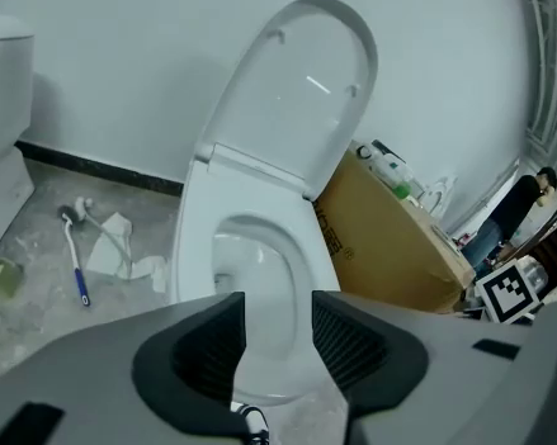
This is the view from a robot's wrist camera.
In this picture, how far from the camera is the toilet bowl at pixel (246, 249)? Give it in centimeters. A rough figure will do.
58 centimeters.
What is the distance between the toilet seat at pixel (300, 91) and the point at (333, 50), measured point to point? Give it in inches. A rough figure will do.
That's roughly 6 inches.
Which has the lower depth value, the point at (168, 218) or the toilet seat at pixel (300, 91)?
The closer one is the toilet seat at pixel (300, 91).
